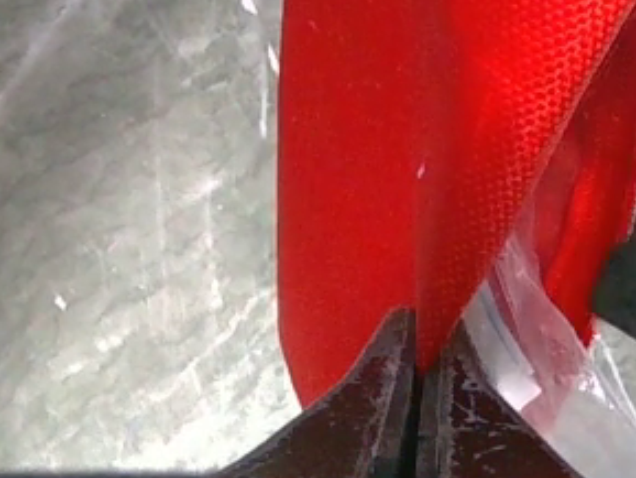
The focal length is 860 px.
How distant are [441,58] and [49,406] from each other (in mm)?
217

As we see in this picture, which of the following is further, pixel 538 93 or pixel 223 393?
pixel 223 393

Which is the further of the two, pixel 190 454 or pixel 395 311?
pixel 190 454

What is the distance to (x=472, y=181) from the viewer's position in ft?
0.339

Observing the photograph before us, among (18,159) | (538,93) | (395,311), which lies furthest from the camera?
(18,159)

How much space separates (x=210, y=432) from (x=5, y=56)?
13.5 cm

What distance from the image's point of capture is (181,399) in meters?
0.296

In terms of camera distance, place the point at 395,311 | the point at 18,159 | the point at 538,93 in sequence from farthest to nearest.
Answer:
1. the point at 18,159
2. the point at 395,311
3. the point at 538,93

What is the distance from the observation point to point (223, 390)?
29.9cm

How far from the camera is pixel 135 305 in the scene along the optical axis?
11.43 inches

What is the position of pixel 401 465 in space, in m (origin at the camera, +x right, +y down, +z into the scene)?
(0.009, 0.023, 0.087)

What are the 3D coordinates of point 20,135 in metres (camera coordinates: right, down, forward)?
(-0.089, -0.031, 0.279)

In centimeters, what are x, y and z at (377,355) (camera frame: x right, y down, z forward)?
(0.9, 1.6, 12.1)

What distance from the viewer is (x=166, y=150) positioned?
289 millimetres

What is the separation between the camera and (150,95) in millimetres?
287

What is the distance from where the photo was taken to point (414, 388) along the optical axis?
110 mm

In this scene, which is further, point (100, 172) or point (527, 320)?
point (100, 172)

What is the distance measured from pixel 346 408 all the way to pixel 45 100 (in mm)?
207

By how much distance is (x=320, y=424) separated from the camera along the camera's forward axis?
97 millimetres

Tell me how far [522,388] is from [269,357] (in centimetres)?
15.1

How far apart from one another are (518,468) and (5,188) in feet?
0.758

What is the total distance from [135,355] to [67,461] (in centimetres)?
3.9

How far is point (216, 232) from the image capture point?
0.295 m
